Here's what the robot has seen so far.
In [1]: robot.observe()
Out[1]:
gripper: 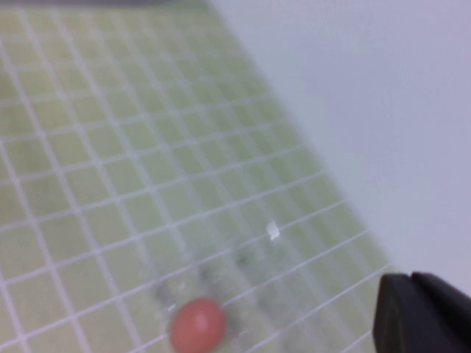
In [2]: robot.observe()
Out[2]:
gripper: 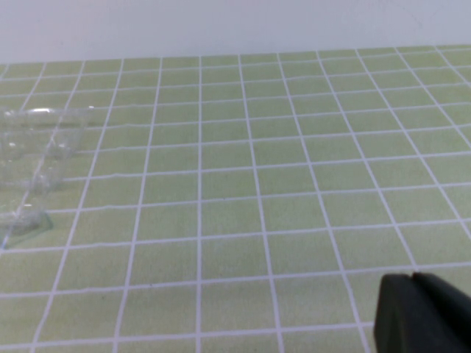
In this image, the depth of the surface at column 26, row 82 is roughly 51.2 cm.
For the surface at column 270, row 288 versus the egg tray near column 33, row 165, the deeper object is the egg tray near column 33, row 165.
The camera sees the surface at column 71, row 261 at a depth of 32.1 cm.
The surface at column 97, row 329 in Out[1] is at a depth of 38.5 cm.
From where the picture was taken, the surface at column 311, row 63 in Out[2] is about 54.1 cm away.
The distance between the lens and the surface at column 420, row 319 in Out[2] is 8.9 cm.
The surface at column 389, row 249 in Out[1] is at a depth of 54.1 cm.
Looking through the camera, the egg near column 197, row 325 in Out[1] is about 42.0 cm away.
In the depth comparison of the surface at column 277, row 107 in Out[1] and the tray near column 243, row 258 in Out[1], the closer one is the tray near column 243, row 258 in Out[1].
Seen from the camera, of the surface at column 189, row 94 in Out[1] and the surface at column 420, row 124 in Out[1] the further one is the surface at column 189, row 94 in Out[1].
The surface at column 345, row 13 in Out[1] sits 52.4 cm from the camera.
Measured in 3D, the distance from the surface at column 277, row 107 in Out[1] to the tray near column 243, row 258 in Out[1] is 26.1 cm.
